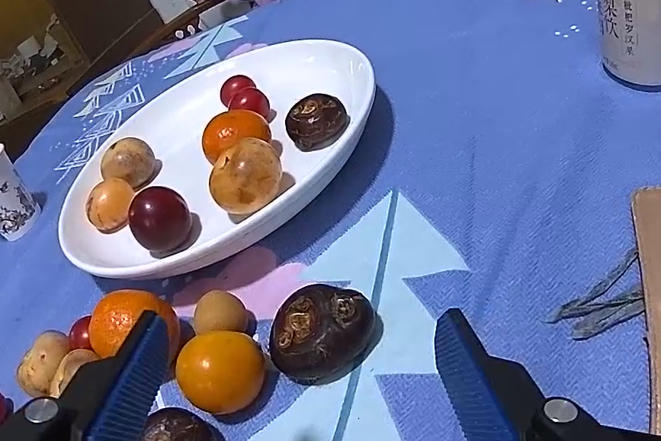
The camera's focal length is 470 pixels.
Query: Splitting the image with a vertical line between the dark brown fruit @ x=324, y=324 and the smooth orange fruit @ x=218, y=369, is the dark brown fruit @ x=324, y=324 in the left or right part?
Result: right
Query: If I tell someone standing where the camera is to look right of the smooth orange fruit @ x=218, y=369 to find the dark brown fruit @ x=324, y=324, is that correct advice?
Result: yes
